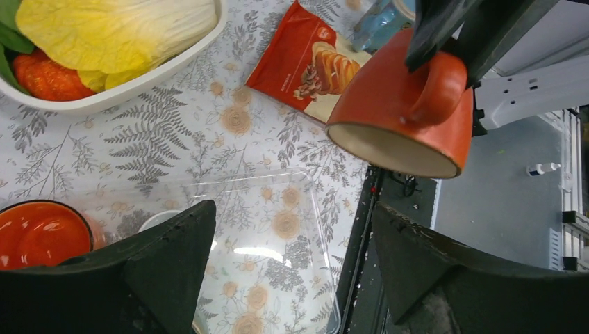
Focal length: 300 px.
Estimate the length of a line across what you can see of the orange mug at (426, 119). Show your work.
Actual size ~ 5.5 cm
Edge pixels: (356, 75), (469, 146)
Apparent size = sqrt((469 - 356)**2 + (146 - 75)**2) = 133 px
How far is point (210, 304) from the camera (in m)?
0.379
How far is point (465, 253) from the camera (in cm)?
8.3
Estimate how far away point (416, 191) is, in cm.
54.5
